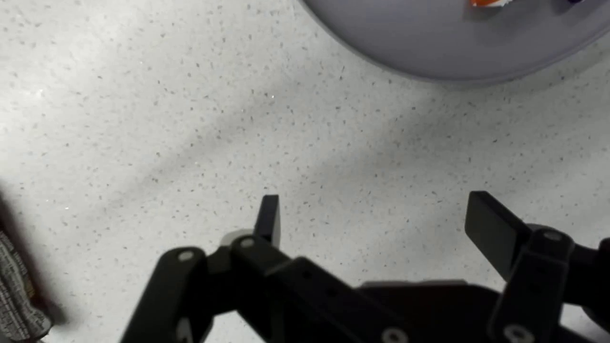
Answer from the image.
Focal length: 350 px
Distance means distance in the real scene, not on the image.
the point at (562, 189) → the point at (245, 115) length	248 mm
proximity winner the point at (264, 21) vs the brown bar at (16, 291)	the point at (264, 21)
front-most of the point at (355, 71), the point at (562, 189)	the point at (355, 71)
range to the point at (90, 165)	248 mm
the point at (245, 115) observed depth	239 mm
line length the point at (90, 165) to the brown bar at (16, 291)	114 mm
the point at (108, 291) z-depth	288 mm
